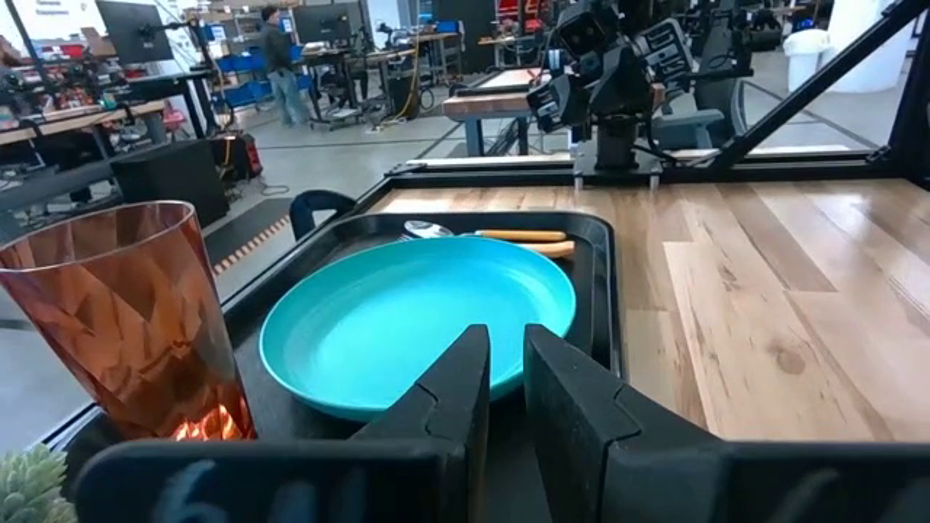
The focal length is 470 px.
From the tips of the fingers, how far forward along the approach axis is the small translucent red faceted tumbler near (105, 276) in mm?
99 mm

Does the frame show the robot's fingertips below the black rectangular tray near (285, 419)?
nope

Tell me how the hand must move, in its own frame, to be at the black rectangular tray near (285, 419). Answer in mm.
left: 137 mm / down: 155 mm / forward: 172 mm

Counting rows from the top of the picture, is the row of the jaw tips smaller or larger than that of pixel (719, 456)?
smaller

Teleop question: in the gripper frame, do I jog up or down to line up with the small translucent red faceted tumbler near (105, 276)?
down

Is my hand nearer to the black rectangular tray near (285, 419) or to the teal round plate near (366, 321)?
the black rectangular tray

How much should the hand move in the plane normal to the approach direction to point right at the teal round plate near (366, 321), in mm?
left: 103 mm / down: 136 mm

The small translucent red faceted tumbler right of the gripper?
nope

